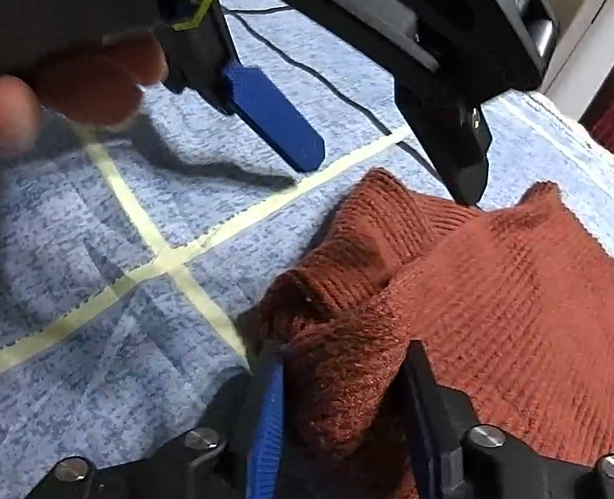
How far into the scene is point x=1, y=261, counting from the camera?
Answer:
About 121 mm.
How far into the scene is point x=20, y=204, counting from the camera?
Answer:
About 136 mm.
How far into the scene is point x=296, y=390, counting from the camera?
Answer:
About 110 mm.
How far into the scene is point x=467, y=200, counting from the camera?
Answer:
About 130 mm.
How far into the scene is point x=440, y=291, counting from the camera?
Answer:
About 143 mm.
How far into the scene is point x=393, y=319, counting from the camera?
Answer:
About 115 mm.
